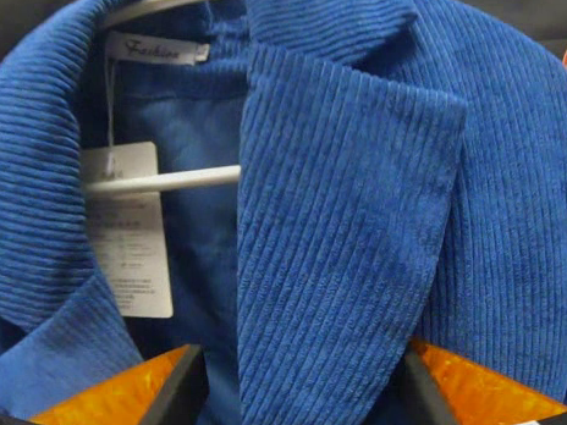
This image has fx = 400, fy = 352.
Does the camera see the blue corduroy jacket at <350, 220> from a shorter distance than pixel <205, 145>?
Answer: Yes
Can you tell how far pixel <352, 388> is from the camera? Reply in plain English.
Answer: From the viewpoint of this photo, pixel <352, 388> is 129 millimetres away.
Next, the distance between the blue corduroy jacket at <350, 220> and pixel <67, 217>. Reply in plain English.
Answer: The segment joining the blue corduroy jacket at <350, 220> and pixel <67, 217> has a length of 104 millimetres.
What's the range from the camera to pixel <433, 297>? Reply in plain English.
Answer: Pixel <433, 297> appears at a camera distance of 138 millimetres.
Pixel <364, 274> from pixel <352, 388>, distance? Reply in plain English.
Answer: The 3D distance between pixel <364, 274> and pixel <352, 388> comes to 50 millimetres.
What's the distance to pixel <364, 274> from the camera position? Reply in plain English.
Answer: The estimated depth of pixel <364, 274> from the camera is 128 millimetres.
